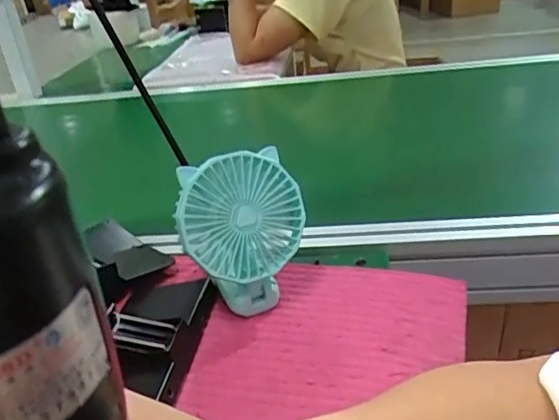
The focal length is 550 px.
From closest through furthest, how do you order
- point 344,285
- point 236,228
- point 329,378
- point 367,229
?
point 329,378
point 236,228
point 344,285
point 367,229

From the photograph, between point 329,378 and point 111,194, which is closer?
point 329,378

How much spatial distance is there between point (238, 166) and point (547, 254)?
1.060ft

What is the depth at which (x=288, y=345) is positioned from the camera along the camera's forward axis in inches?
16.47

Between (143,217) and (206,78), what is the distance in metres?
0.445

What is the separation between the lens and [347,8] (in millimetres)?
1186

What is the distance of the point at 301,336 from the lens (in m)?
0.427

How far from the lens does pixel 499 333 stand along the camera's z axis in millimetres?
596

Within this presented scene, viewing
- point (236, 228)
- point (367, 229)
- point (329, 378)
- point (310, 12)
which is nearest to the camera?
point (329, 378)

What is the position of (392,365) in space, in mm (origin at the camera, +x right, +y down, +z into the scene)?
(80, 110, 390)

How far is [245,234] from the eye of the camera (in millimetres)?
428

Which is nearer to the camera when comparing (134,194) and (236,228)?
(236,228)

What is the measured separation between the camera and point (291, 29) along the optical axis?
1.291 m

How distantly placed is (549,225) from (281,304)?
0.275 metres

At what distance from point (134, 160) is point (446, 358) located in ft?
3.354

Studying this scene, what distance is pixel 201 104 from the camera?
4.006 feet

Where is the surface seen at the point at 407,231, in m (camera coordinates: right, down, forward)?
(0.129, 0.021, 0.559)

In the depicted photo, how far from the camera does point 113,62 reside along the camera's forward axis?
151.8 centimetres

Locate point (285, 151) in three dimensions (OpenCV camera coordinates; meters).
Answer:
(0.014, -0.134, 1.274)

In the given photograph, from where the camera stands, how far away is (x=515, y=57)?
103.6 centimetres

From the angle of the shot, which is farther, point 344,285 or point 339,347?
point 344,285

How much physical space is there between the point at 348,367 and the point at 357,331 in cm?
4.1

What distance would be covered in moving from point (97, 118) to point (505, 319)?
0.945 metres
